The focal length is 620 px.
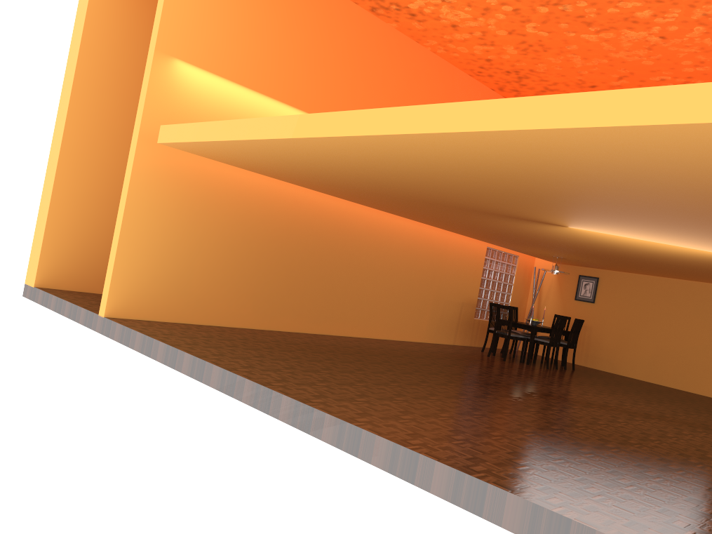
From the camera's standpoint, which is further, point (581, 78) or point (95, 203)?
point (581, 78)

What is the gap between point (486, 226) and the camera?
7547mm

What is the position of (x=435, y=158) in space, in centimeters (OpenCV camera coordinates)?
(53, -72, 416)

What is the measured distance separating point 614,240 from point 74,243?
6.36m

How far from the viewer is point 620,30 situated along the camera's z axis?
7222 mm

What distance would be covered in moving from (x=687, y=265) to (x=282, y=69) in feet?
18.0

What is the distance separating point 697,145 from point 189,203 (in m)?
4.97

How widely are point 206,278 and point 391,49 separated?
4025 millimetres

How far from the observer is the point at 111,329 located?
588 cm

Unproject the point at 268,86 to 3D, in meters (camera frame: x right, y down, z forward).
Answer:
(-0.99, -2.04, 7.04)

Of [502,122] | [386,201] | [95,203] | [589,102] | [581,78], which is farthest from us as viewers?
[581,78]

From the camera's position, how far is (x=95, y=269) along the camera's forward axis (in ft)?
26.1

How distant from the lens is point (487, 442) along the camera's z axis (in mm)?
3784

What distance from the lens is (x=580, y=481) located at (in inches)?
129

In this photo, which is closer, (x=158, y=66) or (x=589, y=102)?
(x=589, y=102)

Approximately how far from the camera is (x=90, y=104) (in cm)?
766

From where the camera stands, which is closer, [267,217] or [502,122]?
[502,122]

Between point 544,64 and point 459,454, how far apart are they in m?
6.82

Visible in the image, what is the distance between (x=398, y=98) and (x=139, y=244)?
13.8 feet

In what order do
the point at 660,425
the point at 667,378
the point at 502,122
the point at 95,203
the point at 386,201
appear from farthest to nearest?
the point at 667,378
the point at 95,203
the point at 386,201
the point at 660,425
the point at 502,122

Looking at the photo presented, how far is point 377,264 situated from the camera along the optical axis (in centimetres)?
867

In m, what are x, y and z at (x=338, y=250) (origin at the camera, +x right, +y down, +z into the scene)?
(-0.23, -0.21, 8.13)

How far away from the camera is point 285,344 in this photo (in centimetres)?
647
